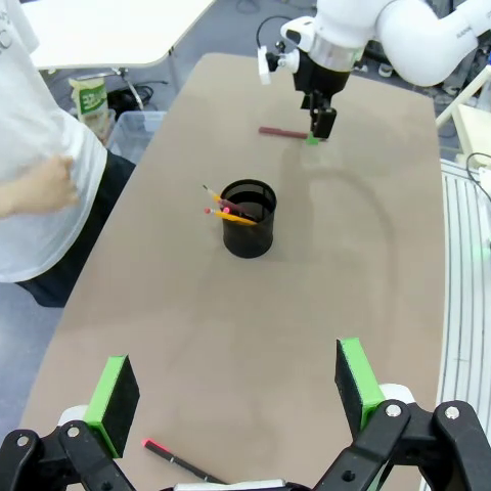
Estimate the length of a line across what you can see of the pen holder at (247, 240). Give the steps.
Physical span ≈ 12.1 cm
Opposite edges: (248, 179), (251, 257)
Span in the image = √((251 - 248)² + (257 - 179)²) = 78 px
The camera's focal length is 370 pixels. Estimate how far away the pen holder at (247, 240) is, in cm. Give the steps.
Distance from the camera = focal length × physical span / span in the image = 370 × 12.1 / 78 = 57.4 cm
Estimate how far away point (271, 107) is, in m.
0.767
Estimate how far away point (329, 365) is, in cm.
50.8
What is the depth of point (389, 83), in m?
2.222
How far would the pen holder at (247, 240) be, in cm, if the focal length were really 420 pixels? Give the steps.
Distance from the camera = focal length × physical span / span in the image = 420 × 12.1 / 78 = 65.2 cm
